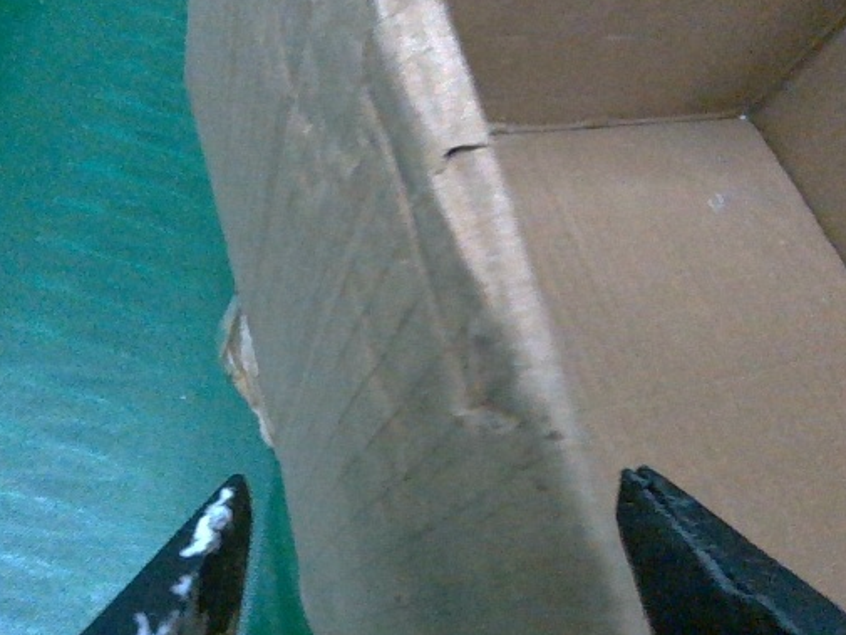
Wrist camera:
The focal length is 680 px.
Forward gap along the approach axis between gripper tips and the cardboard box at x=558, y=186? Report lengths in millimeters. 244 millimeters
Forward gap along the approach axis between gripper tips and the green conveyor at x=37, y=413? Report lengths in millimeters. 118 millimeters
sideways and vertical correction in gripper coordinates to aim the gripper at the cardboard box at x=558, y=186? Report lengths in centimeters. right 7.9 centimeters, then down 2.9 centimeters
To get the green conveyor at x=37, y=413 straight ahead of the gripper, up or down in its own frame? down
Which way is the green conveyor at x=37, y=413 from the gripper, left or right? left
